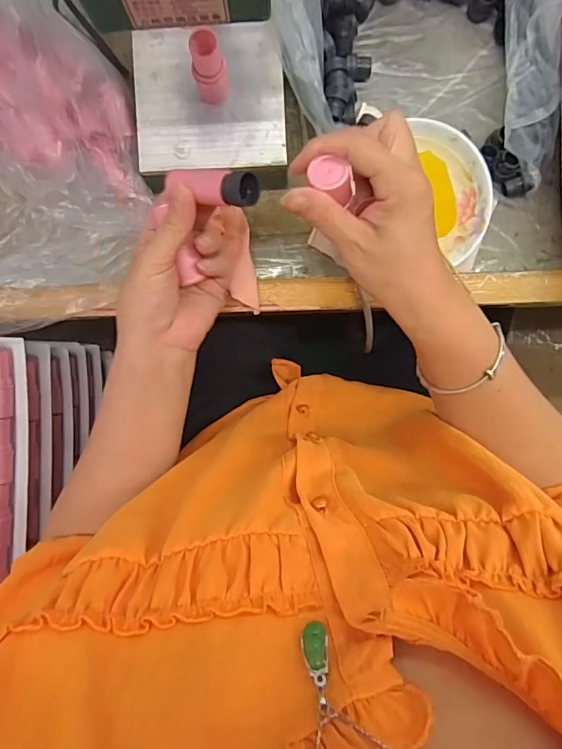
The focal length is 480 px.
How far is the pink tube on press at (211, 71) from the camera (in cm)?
36.3
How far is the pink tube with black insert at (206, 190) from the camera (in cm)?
29.8
